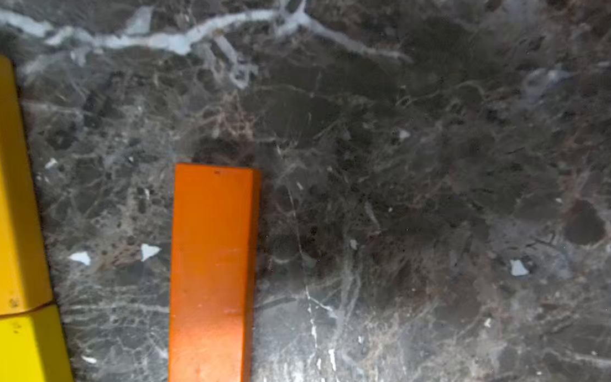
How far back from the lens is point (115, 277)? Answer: About 15.9 cm
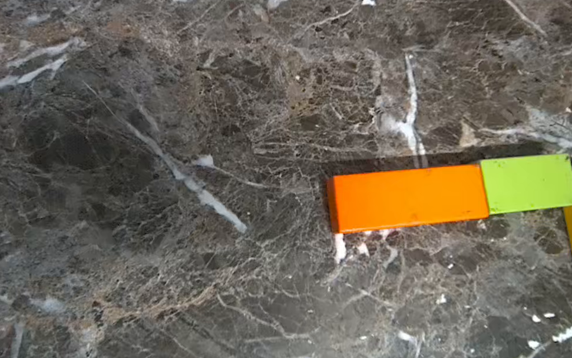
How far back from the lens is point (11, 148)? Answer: About 20.1 cm
